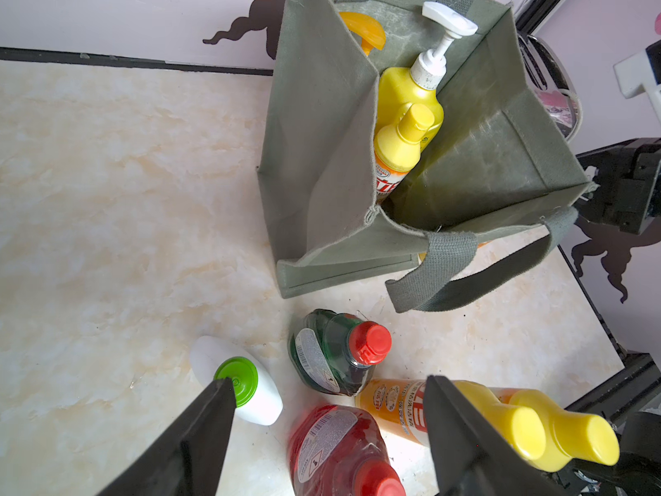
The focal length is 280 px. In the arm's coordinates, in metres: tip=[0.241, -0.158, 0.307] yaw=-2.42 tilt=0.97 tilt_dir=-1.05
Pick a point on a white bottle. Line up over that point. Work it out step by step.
White bottle: pixel (250, 379)
Where the gripper would land: (276, 392)
Error right in the picture: about -0.022 m
Error up in the picture: about 0.006 m
Picture right, in the arm's axes = (cos(yaw), sin(yaw)) = (cos(-2.42), sin(-2.42)) = (-0.751, -0.661)
Picture up, in the arm's axes = (-sin(yaw), cos(yaw)) = (0.661, -0.751)
Move = error right * picture right + error up * picture up = -0.022 * (-0.751, -0.661) + 0.006 * (0.661, -0.751) = (0.020, 0.010) m
Target = tip + move = (0.241, -0.158) + (0.020, 0.010) = (0.261, -0.148) m
Distance to move = sqrt(0.020^2 + 0.010^2) = 0.022 m
Lined up already (within 0.02 m)? 0.022 >= 0.02, so no
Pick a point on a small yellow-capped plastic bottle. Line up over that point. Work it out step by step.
Small yellow-capped plastic bottle: pixel (581, 436)
Where the gripper would land: (276, 392)
Error right in the picture: about 0.206 m
Error up in the picture: about -0.027 m
Picture right, in the arm's axes = (cos(yaw), sin(yaw)) = (cos(-2.42), sin(-2.42)) = (-0.751, -0.661)
Picture up, in the arm's axes = (-sin(yaw), cos(yaw)) = (0.661, -0.751)
Move = error right * picture right + error up * picture up = 0.206 * (-0.751, -0.661) + (-0.027) * (0.661, -0.751) = (-0.173, -0.116) m
Target = tip + move = (0.241, -0.158) + (-0.173, -0.116) = (0.068, -0.274) m
Distance to move = sqrt((-0.173)^2 + (-0.116)^2) = 0.208 m
Lined up already (within 0.02 m)? 0.208 >= 0.02, so no
